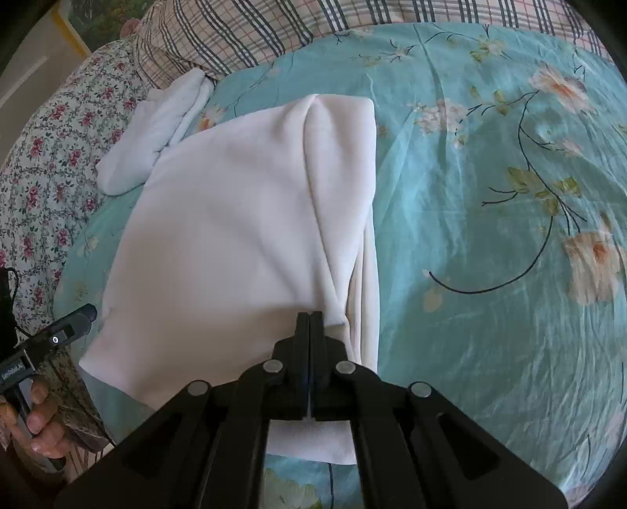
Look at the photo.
[request] i need the depth for point (434, 373)
Measure in centimeters. Roughly is fine. Return JSON.
[reply] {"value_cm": 9}
[request] distance point (434, 373) and point (394, 81)
Measure in centimeters. Roughly is fine. Return JSON.
[reply] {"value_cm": 30}
[request] Measure how far point (295, 459) and point (166, 100) are from each other. Measure in centimeters. Roughly is fine. Return JSON.
[reply] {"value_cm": 65}
[request] Please report the distance between the lens and point (295, 459). Measure in centimeters. Roughly is fine. Return JSON.
[reply] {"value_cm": 9}
[request] How much distance separates the camera from point (166, 100) (centimeters)? Roughly is fine. Return JSON.
[reply] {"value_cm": 40}
[request] Point (479, 132) is less than 30 cm from camera, true? Return JSON.
[reply] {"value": true}
